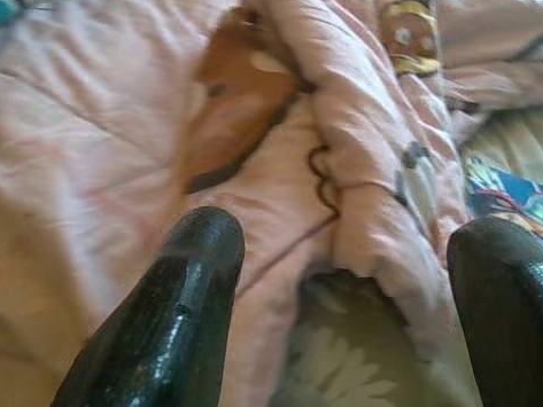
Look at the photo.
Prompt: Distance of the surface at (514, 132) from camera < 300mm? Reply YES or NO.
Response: NO

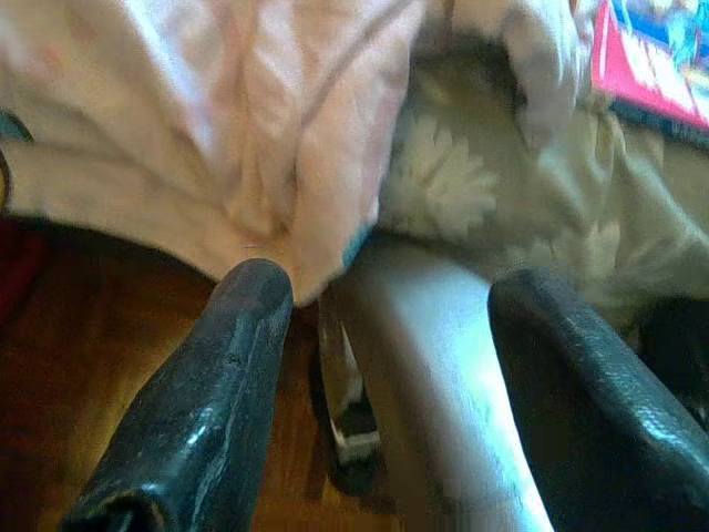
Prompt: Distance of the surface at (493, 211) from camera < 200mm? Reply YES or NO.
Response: NO

